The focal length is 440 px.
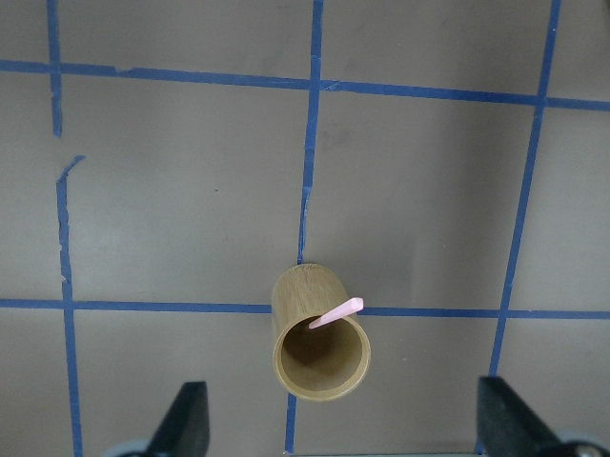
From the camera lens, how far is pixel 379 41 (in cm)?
42.9

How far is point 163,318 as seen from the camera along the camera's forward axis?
478mm

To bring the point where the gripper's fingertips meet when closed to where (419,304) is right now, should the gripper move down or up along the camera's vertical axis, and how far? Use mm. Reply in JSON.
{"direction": "down", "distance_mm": 27}

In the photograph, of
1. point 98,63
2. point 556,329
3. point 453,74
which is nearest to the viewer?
point 98,63

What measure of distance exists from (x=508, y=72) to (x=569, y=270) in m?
0.234

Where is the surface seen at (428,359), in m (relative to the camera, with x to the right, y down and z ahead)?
(0.141, 0.153, 0.516)

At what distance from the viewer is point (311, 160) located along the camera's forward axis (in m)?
0.451

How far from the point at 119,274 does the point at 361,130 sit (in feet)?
0.954

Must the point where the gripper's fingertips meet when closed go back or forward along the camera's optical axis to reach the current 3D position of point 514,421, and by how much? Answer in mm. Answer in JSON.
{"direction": "back", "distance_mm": 40}

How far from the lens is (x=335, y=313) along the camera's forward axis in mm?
307

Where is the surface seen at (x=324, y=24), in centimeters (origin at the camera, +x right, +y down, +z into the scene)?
(1.7, -19.5, 42.2)

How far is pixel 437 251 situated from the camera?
48.5cm

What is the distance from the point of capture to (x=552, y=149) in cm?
46.8

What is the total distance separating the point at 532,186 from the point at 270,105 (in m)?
0.291

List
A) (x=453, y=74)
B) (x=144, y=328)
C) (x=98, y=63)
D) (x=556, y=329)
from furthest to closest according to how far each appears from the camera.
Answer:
(x=556, y=329) > (x=144, y=328) > (x=453, y=74) > (x=98, y=63)

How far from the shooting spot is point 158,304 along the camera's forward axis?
473 mm

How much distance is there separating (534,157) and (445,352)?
239 mm

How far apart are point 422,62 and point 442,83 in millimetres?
29

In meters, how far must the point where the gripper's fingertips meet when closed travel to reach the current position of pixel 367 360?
0.221

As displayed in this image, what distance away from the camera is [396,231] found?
47.6cm

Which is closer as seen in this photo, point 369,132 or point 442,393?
point 369,132

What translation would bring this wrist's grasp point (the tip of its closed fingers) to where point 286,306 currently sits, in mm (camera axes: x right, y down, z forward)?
(-30, 11, 230)

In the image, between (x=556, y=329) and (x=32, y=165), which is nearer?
(x=32, y=165)

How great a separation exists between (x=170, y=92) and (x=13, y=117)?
0.149 meters

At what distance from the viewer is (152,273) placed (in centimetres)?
46.5

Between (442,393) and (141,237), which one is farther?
(442,393)

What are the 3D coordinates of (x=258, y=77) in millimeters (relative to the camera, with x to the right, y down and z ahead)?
(-47, -146, 428)
